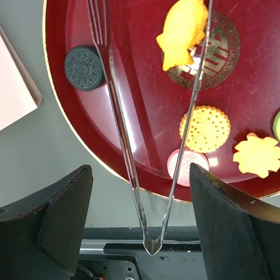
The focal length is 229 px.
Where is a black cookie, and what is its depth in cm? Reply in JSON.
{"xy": [84, 68], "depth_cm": 23.3}
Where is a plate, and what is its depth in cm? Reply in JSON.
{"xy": [275, 64], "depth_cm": 19.8}
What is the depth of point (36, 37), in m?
0.254
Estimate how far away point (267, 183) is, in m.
0.223
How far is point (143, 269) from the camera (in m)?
0.328
